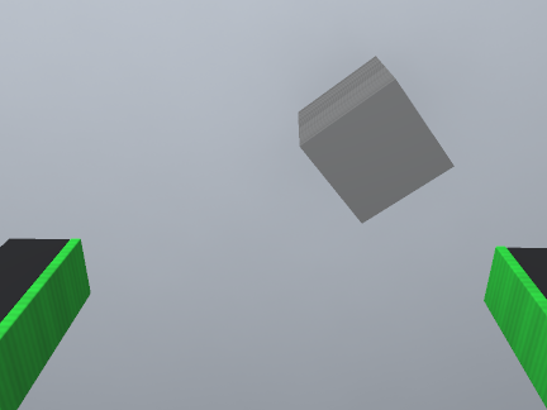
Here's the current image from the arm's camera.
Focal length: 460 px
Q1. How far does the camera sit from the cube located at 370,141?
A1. Roughly 14.2 cm from the viewpoint.

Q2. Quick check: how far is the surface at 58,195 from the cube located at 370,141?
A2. Close to 13.2 cm.

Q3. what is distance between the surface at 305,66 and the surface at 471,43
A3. Straight line: 6.0 cm.

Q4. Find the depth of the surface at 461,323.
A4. Maybe 22.2 cm.

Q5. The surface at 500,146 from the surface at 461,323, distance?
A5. Around 9.1 cm.

